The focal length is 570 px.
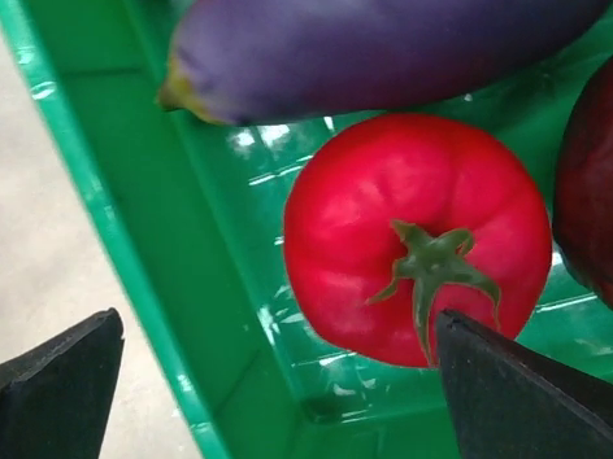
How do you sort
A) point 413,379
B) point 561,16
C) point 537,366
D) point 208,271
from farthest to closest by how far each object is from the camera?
point 413,379
point 208,271
point 561,16
point 537,366

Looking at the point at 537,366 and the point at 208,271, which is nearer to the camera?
the point at 537,366

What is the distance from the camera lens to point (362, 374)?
0.24 m

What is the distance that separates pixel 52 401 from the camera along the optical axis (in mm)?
102

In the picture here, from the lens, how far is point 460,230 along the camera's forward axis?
6.26 inches

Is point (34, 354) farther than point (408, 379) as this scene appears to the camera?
No

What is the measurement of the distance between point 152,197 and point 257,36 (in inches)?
2.86

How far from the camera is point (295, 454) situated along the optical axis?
234 mm

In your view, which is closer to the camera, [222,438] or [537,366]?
[537,366]

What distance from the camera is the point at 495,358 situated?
0.370 ft

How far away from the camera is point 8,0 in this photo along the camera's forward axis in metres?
0.16

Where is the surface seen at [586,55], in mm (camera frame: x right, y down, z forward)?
(92, -57, 189)

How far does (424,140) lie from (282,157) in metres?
0.07

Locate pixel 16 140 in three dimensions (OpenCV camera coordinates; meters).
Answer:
(-0.132, -0.040, 0.251)

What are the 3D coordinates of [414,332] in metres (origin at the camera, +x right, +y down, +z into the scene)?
(0.032, 0.031, 0.167)

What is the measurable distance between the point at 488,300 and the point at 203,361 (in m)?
0.10

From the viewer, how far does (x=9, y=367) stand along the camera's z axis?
10.5 cm

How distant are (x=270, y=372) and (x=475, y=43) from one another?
0.16 meters

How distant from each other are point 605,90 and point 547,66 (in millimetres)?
44

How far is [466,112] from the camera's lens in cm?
20.3

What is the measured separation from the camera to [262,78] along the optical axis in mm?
160

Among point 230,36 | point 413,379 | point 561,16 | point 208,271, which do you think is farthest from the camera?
point 413,379

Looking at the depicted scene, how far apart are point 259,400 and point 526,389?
0.478ft
